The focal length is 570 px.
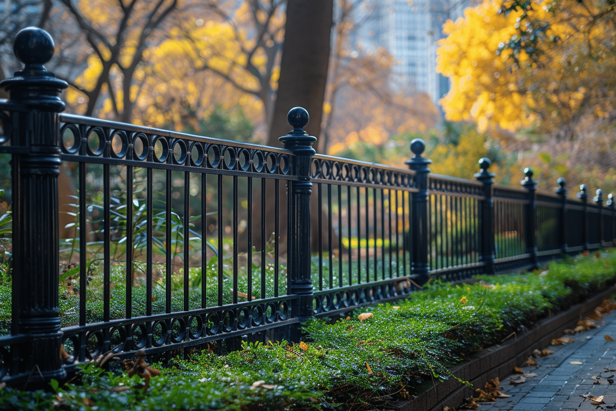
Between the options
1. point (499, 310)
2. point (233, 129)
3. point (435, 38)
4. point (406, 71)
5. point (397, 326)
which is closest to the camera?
point (397, 326)

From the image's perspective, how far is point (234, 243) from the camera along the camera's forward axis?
3.81m

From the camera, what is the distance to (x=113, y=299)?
13.0 ft

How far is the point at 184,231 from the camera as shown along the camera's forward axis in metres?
3.26

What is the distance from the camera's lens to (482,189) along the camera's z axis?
26.2 ft

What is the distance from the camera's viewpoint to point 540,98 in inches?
563

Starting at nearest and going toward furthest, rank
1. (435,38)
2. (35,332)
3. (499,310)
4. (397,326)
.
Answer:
(35,332), (397,326), (499,310), (435,38)

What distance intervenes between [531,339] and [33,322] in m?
4.70

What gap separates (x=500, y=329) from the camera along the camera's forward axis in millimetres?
5074

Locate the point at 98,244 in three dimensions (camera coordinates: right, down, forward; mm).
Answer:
(-1621, 298, 4414)

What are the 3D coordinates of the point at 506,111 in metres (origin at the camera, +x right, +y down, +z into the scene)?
(6.11, -2.91, 17.56)

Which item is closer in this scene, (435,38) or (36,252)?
(36,252)

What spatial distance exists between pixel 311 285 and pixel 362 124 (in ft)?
137

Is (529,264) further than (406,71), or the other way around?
(406,71)

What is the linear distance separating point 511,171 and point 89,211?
51.4 feet

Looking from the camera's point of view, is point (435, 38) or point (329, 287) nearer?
point (329, 287)

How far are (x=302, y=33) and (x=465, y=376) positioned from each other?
21.3ft

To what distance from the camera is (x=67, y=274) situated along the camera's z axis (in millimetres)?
3982

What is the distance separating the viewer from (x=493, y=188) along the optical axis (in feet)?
27.0

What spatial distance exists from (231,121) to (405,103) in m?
22.7

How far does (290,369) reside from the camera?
3031 millimetres

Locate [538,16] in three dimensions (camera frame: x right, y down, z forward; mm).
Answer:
(4035, -3314, 9977)

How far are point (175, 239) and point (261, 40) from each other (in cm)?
1495
